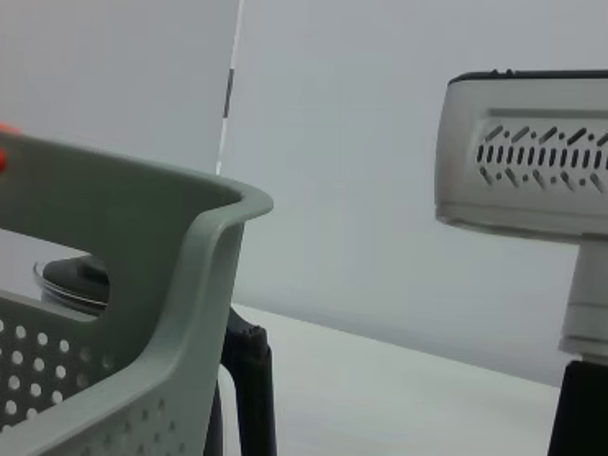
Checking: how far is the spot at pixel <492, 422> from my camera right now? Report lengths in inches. 28.1 inches
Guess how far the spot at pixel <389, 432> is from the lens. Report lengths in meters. 0.660 meters
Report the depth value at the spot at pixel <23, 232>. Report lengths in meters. 0.372 meters
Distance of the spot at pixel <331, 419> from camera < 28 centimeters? nope
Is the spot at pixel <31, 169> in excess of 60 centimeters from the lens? nope
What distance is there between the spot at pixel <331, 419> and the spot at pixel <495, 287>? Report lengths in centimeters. 23.5 centimeters
